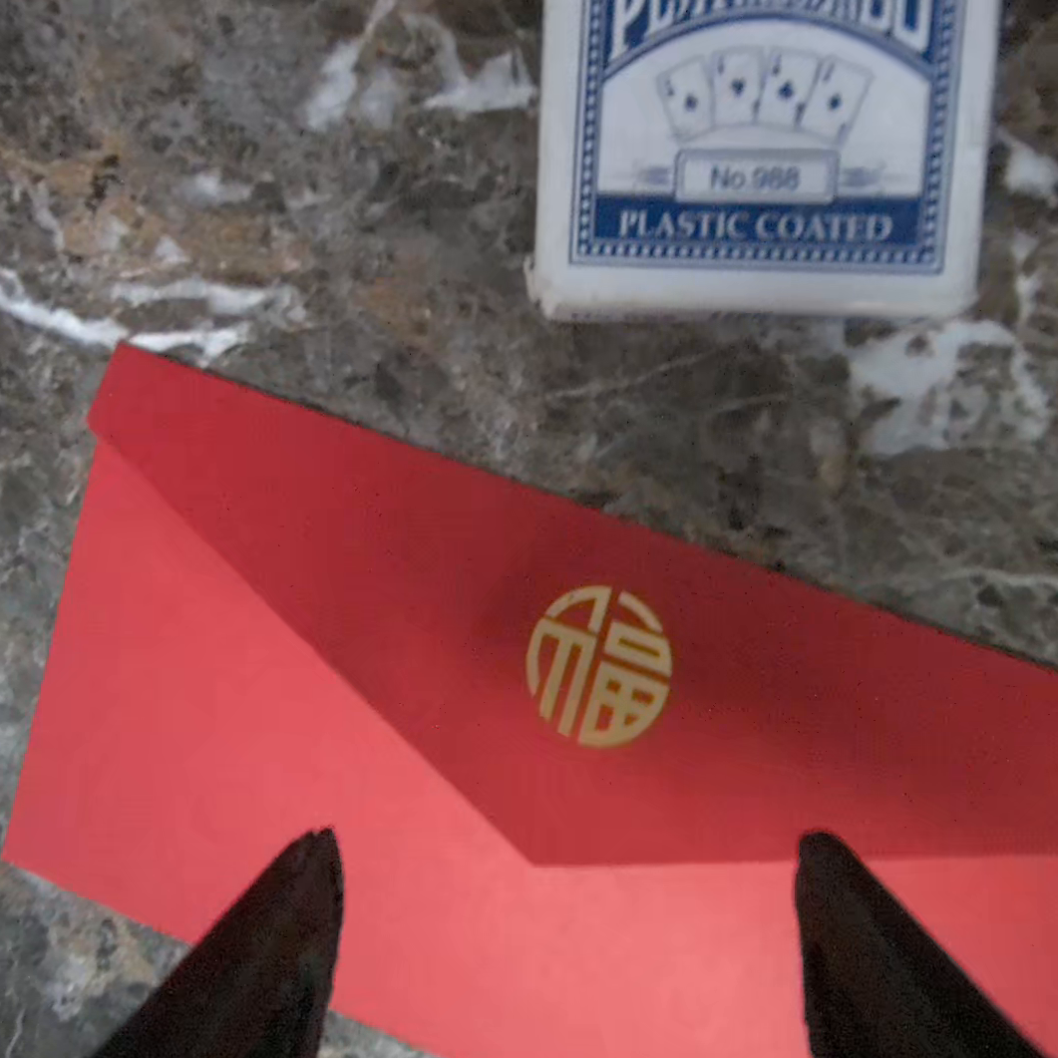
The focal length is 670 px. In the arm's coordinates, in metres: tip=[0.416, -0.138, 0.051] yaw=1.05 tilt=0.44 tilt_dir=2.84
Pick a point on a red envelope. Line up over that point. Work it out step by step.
Red envelope: pixel (570, 714)
Going straight down, the gripper lands at: (563, 789)
Error right in the picture ≈ 0.001 m
Error up in the picture ≈ 0.011 m
Picture right, in the arm's axes = (cos(yaw), sin(yaw)) = (cos(1.05), sin(1.05)) = (0.498, 0.867)
Picture up, in the arm's axes = (-sin(yaw), cos(yaw)) = (-0.867, 0.498)
Move = error right × picture right + error up × picture up = 0.001 × (0.498, 0.867) + 0.011 × (-0.867, 0.498) = (-0.009, 0.006) m
Goal = tip + move = (0.416, -0.138) + (-0.009, 0.006) = (0.407, -0.132) m
Distance to move = √((-0.009)² + 0.006²) = 0.011 m
Already lined up (within 0.02 m)? 0.011 < 0.02, so yes
